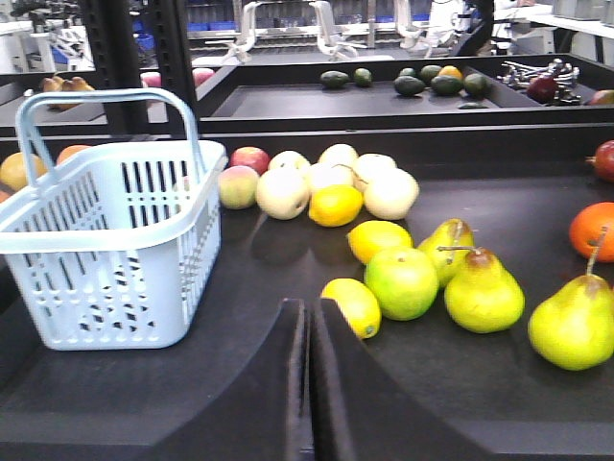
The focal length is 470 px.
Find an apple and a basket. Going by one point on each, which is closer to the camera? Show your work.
Apple: at (237, 181), depth ≈ 79.7 cm
Basket: at (109, 239), depth ≈ 41.5 cm
Depths: 41.5 < 79.7
Answer: basket
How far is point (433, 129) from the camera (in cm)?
96.1
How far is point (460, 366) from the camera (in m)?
0.469
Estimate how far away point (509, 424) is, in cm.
40.7
